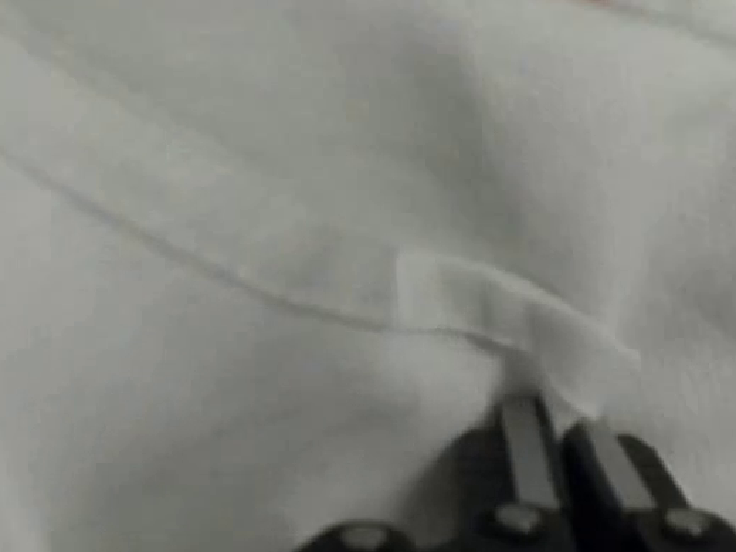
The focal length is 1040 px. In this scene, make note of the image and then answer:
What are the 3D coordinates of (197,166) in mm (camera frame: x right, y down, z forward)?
(-26, -16, 159)

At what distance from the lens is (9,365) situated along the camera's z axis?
16.0cm

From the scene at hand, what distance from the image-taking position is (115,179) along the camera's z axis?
158mm

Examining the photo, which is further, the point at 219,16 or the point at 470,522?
the point at 219,16

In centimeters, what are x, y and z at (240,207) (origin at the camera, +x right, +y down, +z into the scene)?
(-1.9, -1.0, 15.9)

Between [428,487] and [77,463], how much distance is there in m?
0.055

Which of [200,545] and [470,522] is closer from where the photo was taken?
[470,522]

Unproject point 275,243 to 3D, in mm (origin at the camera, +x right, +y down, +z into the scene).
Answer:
(-14, -5, 159)

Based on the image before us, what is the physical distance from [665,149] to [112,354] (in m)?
0.089

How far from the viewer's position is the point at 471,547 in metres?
0.122

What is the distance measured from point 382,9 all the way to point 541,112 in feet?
0.090

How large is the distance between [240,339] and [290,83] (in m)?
0.039

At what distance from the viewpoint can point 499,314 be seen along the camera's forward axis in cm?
15.8

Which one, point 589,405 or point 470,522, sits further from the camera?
point 589,405

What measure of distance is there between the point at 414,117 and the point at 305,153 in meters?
0.018

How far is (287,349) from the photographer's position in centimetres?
15.7

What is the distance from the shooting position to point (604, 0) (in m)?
0.163

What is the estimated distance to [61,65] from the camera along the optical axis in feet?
0.525

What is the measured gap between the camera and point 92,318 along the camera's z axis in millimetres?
159

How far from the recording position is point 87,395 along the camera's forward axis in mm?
159

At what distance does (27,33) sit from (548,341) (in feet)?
0.301
